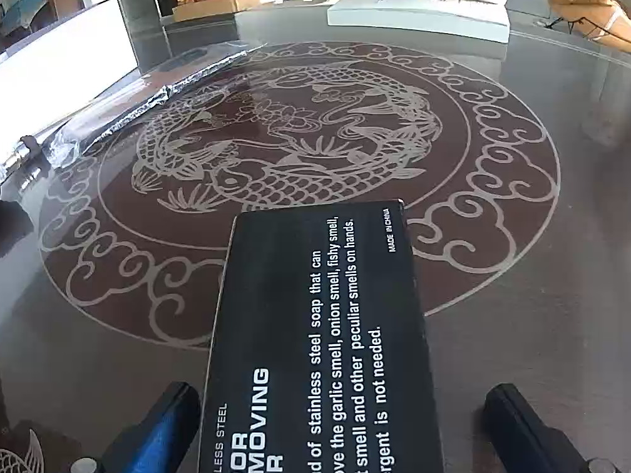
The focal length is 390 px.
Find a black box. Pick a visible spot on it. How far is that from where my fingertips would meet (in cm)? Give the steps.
Where the fingertips would meet: at (341, 387), depth: about 12.9 cm
Black box: at (320, 435), depth: about 8.2 cm
Ahead = object depth - fingertip depth = 8.2 - 12.9 = -4.7 cm
Right of the fingertips: about -0.5 cm
Down from the fingertips: about -0.2 cm
Distance = sqrt(ahead^2 + right^2 + down^2) = sqrt((-4.7)^2 + (-0.5)^2 + (-0.2)^2) = 4.7 cm
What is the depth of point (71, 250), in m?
0.183
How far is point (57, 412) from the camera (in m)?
0.125
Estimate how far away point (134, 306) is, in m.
0.155
